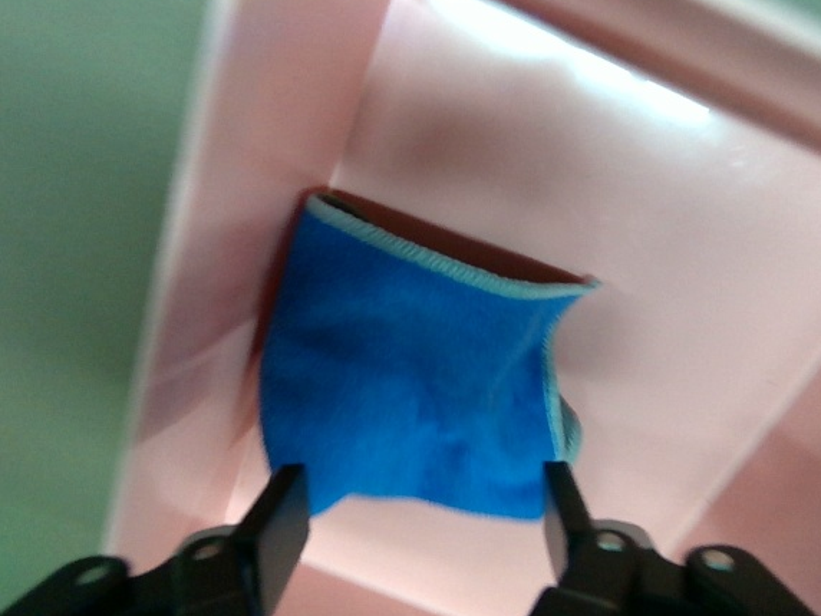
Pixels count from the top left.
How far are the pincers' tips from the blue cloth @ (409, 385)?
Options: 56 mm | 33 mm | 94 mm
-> 56 mm
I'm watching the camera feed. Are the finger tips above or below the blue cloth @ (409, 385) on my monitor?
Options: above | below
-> below
